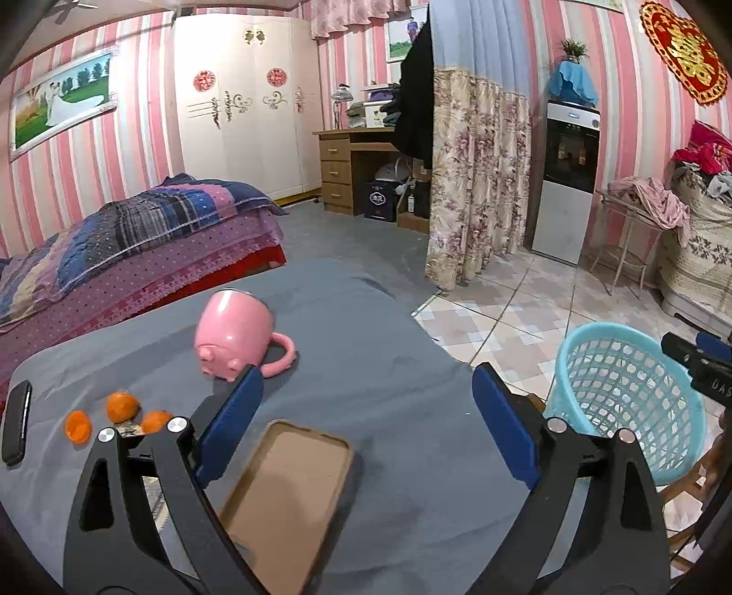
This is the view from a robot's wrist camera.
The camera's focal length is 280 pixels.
Answer this for the image: pixel <530, 237> closer to the camera than the brown phone case seen at <284, 494>?
Options: No | Yes
No
What's the straight distance from pixel <481, 109> over to pixel <375, 300>?
Options: 0.996 m | 1.920 m
0.996 m
Could you estimate how far the pink pig mug seen at <234, 338> is from the camera?
Options: 0.069 m | 0.038 m | 0.128 m | 0.235 m
0.235 m
Which is closer to the camera if you compare the bed seen at <128, 247> and the grey table seen at <366, 329>?
Options: the bed | the grey table
the grey table
Of pixel <539, 268> and pixel <481, 109>, which lies nearer to the camera?
Options: pixel <481, 109> | pixel <539, 268>
pixel <481, 109>
Any idea how far pixel <458, 347> is from the pink pig mug seen at <234, 338>?
Options: 1.819 m | 0.888 m
0.888 m
Seen from the camera, which is farther off, pixel <339, 120> or pixel <458, 347>?
Options: pixel <339, 120> | pixel <458, 347>
pixel <339, 120>
